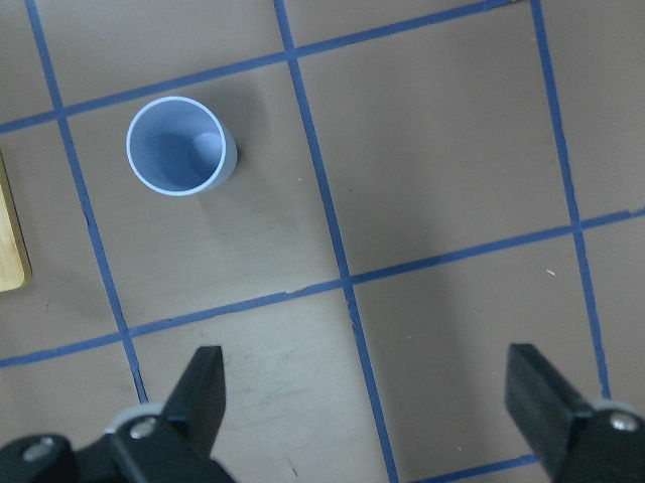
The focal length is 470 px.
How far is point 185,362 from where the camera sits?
516 mm

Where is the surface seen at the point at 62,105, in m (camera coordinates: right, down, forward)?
(-0.273, -0.138, 0.479)

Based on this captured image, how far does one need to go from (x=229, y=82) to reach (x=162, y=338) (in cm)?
28.1

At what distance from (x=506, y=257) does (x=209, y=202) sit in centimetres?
31.1

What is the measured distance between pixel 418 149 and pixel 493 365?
0.795 ft

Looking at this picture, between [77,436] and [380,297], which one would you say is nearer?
[380,297]

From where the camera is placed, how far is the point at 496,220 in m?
0.478

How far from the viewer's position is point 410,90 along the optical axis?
0.463 meters

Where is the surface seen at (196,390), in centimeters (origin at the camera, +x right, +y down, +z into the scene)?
(-3.3, 3.7, 11.7)

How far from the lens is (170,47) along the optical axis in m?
0.467

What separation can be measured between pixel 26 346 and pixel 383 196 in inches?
16.73

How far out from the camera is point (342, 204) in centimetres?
48.3

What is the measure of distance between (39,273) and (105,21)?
0.272m

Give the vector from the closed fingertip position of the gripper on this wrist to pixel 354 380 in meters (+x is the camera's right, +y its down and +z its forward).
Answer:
(0.014, 0.115, 0.352)

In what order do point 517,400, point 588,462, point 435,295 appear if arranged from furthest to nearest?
point 435,295 → point 517,400 → point 588,462

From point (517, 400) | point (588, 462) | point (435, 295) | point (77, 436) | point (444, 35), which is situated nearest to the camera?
point (588, 462)

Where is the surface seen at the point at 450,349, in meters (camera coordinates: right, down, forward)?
(0.128, 0.117, 0.501)

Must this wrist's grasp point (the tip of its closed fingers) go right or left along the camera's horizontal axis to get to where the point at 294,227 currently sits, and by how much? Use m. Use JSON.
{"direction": "left", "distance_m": 0.049}

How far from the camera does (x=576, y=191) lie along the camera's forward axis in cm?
47.0

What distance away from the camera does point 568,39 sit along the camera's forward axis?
0.449 meters

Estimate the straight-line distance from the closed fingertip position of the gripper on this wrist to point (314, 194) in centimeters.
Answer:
33.5

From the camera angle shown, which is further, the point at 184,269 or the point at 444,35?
the point at 184,269

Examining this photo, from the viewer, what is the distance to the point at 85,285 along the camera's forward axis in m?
0.508

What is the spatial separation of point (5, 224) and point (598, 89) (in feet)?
2.004

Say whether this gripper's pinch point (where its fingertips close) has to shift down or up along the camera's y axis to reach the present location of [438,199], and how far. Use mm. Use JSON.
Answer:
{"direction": "up", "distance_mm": 79}

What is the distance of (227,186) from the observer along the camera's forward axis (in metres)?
0.486

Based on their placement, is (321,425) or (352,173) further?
(321,425)
